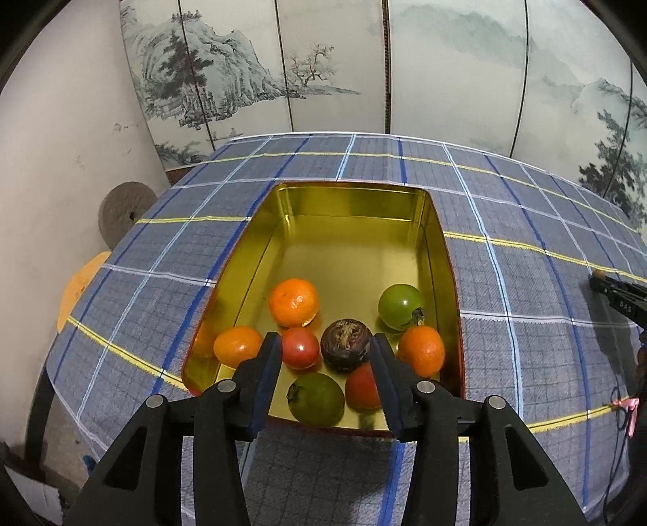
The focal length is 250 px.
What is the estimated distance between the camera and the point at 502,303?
7.87 inches

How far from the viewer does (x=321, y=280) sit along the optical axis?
0.24m

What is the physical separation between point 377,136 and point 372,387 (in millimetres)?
528

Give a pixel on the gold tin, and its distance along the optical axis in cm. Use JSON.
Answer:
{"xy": [356, 202], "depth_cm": 27.6}

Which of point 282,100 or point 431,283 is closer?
point 431,283

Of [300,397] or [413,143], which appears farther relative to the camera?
[413,143]

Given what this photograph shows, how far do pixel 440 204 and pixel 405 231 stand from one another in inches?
3.52

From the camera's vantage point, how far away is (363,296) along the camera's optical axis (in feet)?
0.72

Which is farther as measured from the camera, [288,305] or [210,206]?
[210,206]

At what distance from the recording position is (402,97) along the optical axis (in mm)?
659

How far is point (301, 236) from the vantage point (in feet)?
0.91

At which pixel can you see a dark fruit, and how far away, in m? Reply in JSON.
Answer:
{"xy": [346, 344], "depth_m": 0.165}

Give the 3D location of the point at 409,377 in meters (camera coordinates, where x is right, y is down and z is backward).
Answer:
(0.031, 0.038, -0.081)

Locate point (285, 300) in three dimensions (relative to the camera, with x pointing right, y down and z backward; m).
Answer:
(-0.029, 0.020, -0.186)

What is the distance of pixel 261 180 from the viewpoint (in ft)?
1.27

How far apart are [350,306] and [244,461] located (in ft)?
0.51

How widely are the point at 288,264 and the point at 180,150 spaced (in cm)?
149.8

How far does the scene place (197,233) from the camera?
0.31m

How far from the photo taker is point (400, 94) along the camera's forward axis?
25.68 inches
